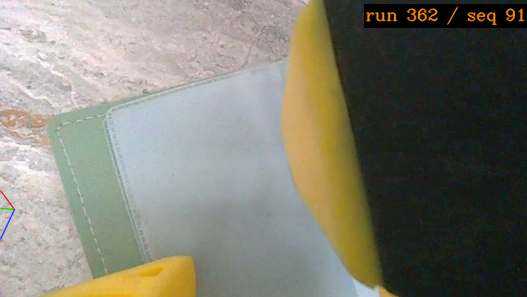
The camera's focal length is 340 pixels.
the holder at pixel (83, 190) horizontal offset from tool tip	6 centimetres to the left.
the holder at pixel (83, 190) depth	10 centimetres.
